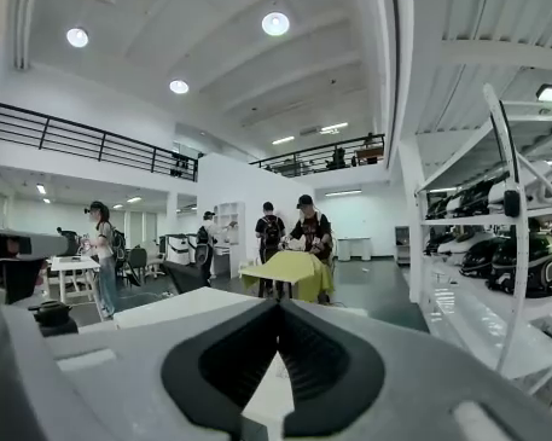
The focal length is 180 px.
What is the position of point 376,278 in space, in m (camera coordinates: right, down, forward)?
(2.155, 1.278, 3.584)

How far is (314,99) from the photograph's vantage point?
5.43 metres

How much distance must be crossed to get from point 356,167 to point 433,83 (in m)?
3.66

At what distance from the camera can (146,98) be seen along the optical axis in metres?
3.92

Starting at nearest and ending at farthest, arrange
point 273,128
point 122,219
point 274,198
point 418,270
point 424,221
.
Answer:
point 424,221 < point 418,270 < point 274,198 < point 122,219 < point 273,128

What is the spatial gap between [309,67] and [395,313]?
6.07 m

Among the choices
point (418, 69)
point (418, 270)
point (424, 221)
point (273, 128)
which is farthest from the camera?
point (273, 128)

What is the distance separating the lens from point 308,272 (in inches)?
67.50

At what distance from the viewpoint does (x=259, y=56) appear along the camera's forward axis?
3.89 m

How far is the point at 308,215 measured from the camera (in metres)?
2.23

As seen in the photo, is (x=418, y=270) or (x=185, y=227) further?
(x=185, y=227)

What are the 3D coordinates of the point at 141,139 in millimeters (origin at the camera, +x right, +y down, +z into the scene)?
(-3770, -2211, 4181)

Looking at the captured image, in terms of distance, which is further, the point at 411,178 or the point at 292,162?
the point at 292,162

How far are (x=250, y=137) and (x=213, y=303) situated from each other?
7.74m

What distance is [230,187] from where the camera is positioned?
15.568 ft

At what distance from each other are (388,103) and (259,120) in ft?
18.98

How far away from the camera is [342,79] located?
14.729ft

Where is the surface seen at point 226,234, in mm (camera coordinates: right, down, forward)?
(-1280, 380, 4647)

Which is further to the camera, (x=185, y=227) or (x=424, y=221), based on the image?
(x=185, y=227)

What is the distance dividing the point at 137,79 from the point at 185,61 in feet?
4.81

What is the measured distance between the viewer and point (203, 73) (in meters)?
4.28

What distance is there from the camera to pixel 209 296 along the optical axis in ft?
1.34

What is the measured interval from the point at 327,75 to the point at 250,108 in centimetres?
291.0
